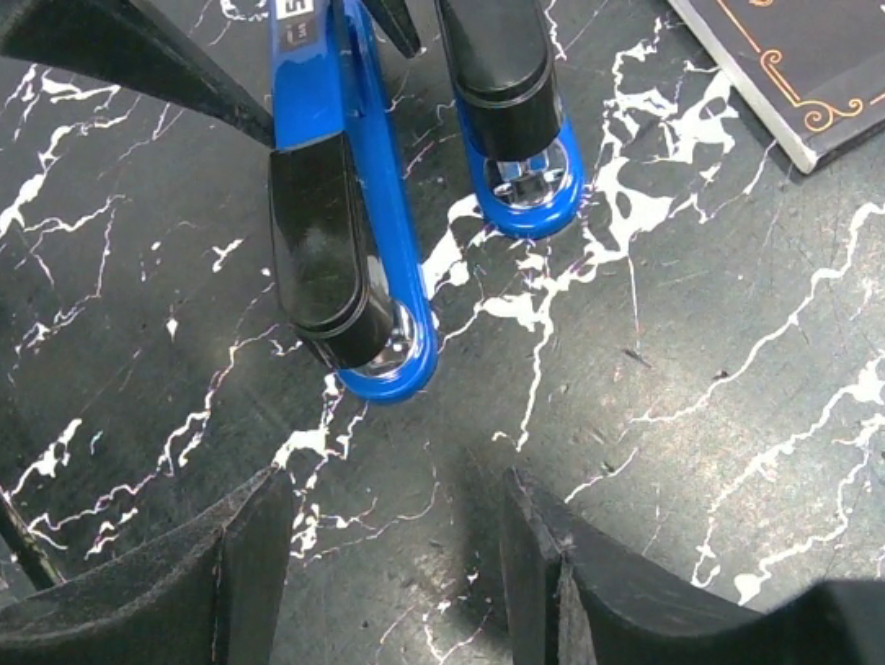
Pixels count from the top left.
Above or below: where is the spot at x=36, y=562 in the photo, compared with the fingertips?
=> below
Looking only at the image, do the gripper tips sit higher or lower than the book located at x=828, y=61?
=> lower
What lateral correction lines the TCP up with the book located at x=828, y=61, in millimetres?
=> 133 millimetres to the right
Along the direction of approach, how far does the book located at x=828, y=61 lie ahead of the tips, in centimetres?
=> 13.6 centimetres
